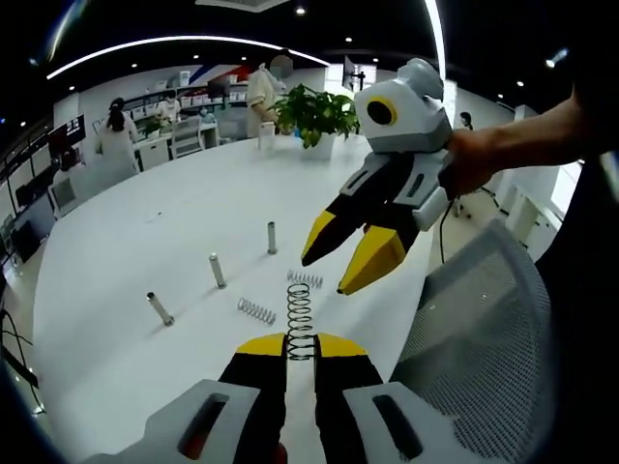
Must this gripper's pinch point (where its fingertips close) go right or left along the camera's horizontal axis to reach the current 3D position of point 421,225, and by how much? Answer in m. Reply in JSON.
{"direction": "right", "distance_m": 0.074}

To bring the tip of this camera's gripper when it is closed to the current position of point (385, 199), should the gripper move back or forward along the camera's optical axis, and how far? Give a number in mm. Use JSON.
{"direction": "forward", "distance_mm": 50}

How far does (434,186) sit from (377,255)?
0.209 feet

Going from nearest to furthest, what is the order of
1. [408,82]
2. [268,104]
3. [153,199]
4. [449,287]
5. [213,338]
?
[408,82] → [213,338] → [449,287] → [153,199] → [268,104]

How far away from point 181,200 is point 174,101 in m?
4.263

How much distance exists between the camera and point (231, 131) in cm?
215.6

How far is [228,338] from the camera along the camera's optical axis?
0.216 m

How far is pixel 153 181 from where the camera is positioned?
0.642m

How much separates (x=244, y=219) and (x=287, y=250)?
0.140m

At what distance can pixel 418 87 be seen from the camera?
0.105 metres

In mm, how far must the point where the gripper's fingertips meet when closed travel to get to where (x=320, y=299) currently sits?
163

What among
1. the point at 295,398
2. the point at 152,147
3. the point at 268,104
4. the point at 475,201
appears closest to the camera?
the point at 295,398

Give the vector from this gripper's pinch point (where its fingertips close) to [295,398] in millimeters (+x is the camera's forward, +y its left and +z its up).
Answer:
(50, 13, -105)

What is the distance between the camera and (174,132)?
6.958 ft

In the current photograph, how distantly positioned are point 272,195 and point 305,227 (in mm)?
169

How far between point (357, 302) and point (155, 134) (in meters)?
3.711

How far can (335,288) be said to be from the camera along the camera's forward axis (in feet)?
0.955

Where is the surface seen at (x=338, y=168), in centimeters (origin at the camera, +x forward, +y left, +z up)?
(75.5, -13.0, 28.2)

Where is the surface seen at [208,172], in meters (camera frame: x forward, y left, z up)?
(0.687, 0.366, 0.261)

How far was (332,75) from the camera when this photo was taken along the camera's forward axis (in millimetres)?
4586

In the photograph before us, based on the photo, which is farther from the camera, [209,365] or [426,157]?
[209,365]

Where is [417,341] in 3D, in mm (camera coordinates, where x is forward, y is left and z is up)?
(269, -185, -165)

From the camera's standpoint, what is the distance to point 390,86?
0.109 meters

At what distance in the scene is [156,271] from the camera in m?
0.286

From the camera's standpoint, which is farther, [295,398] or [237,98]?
[237,98]

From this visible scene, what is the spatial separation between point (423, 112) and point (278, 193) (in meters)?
0.458

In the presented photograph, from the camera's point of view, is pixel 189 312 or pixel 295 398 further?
pixel 189 312
